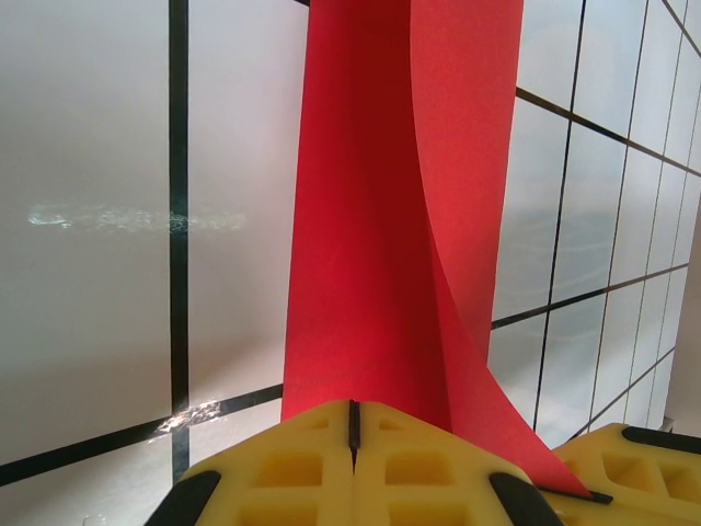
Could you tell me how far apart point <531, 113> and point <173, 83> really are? Roughly 159 mm.
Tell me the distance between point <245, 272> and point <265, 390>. Looks like 32 mm.
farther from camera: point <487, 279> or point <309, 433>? I think point <487, 279>.
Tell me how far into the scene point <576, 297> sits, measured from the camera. About 260 mm.
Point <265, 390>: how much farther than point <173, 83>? Estimated 26 mm.
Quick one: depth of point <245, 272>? I'd say 104 mm.
